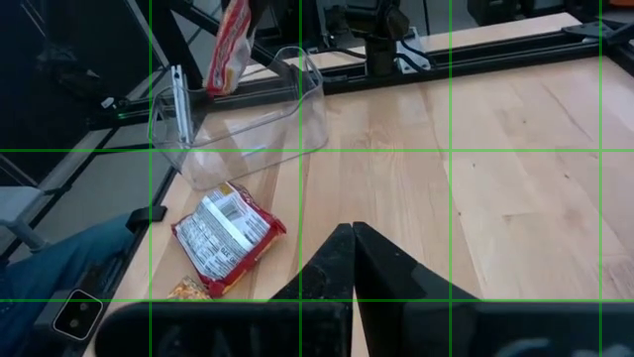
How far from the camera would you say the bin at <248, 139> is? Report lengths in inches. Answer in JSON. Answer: {"answer_in": 17.5}
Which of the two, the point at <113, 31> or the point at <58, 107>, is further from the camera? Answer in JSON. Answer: {"answer": "point at <113, 31>"}
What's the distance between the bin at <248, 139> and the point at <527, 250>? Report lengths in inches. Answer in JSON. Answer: {"answer_in": 14.0}
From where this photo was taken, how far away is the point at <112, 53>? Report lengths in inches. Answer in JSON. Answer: {"answer_in": 106.3}
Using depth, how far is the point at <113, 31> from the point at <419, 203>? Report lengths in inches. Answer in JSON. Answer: {"answer_in": 128.6}
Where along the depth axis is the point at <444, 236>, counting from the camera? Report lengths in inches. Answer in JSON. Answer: {"answer_in": 13.8}
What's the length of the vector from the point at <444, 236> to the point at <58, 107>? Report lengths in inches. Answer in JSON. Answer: {"answer_in": 108.6}
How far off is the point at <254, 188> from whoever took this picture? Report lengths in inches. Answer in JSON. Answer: {"answer_in": 18.3}
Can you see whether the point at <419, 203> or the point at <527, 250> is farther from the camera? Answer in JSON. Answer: {"answer": "point at <419, 203>"}
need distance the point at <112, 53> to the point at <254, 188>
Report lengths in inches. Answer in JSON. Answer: {"answer_in": 117.9}
